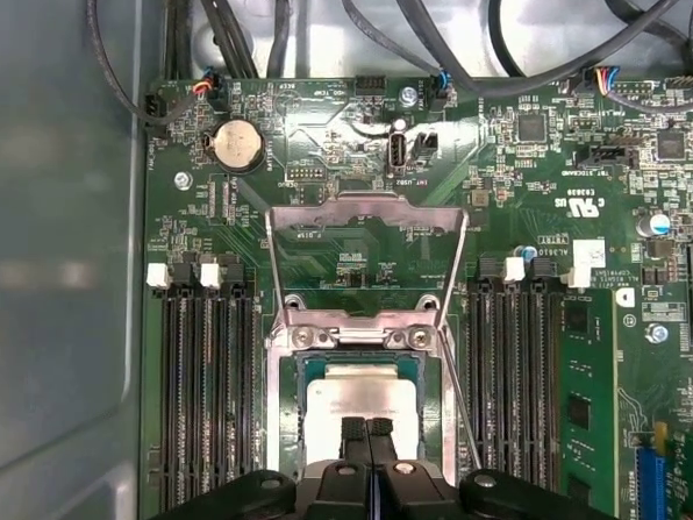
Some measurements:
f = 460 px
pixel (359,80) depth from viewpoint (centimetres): 19.3
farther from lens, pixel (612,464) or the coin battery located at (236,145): coin battery located at (236,145)
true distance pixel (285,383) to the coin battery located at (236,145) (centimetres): 9.8
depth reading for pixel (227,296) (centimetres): 18.6
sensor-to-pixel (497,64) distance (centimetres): 20.6
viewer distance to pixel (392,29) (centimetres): 21.0
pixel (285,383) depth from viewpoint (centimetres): 18.5
